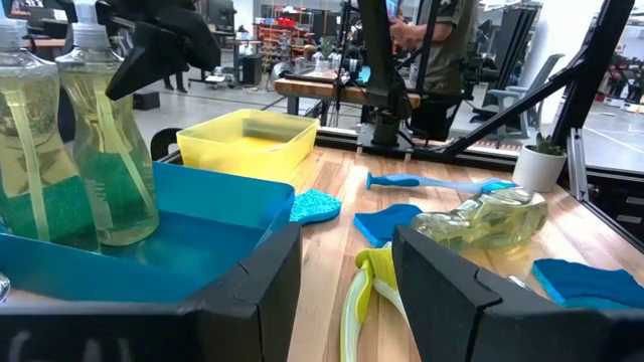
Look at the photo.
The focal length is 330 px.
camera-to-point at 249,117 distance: 769 mm.
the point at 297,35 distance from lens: 4373 mm.
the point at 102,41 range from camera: 304 mm.
